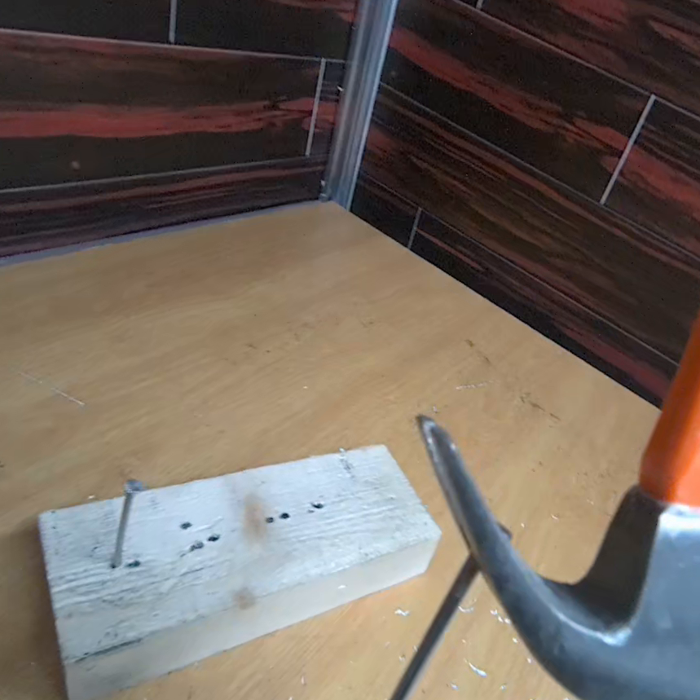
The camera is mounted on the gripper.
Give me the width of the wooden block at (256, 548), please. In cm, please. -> 8 cm.
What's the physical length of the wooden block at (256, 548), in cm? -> 20 cm.
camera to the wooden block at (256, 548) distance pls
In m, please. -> 0.29 m.
